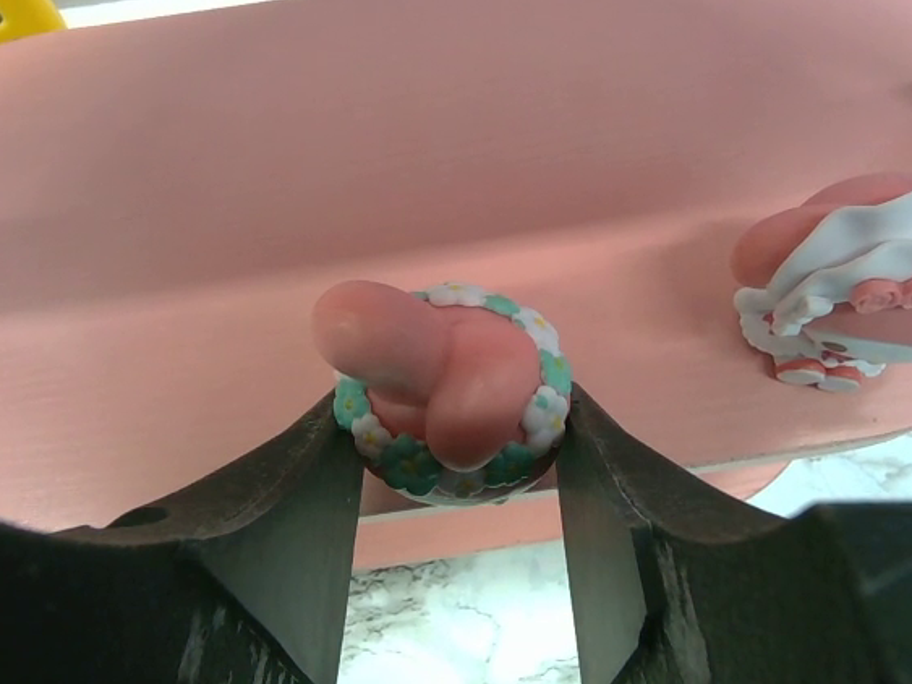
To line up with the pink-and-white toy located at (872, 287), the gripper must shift right.
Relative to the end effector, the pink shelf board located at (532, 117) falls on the right.
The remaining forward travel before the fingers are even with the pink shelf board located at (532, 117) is nine centimetres.
